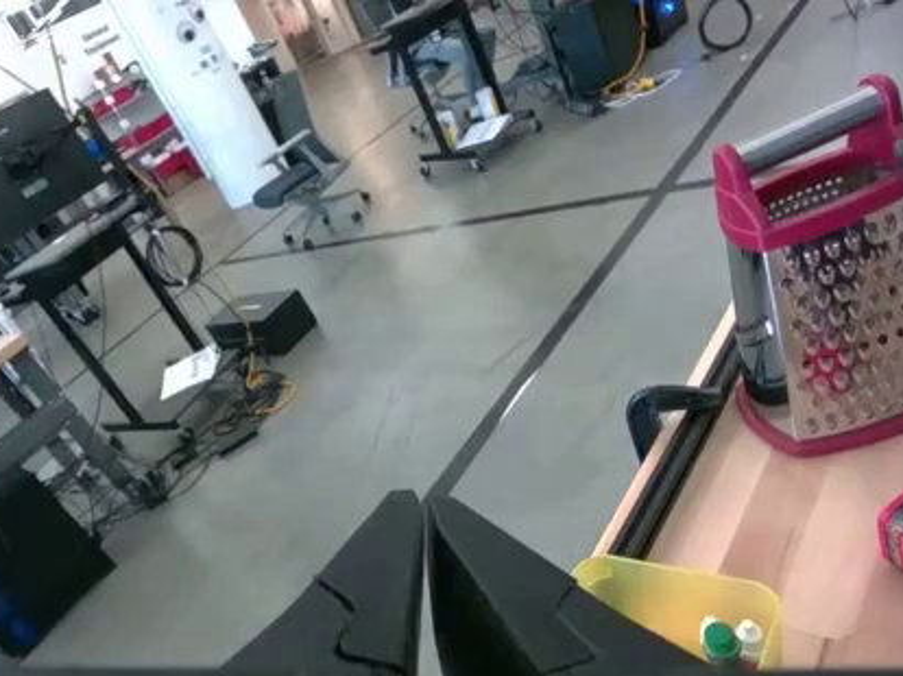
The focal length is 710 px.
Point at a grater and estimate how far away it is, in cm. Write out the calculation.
Pixel: (853, 367)
Edge pixels: (790, 125), (866, 443)
Size in the image = √((866 − 790)² + (443 − 125)²) = 327 px
Physical size ≈ 24.2 cm
Distance = focal length × physical size / size in the image = 710 × 24.2 / 327 = 52.5 cm
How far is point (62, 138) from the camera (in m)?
2.894
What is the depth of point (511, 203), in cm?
361.8
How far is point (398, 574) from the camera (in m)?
0.077
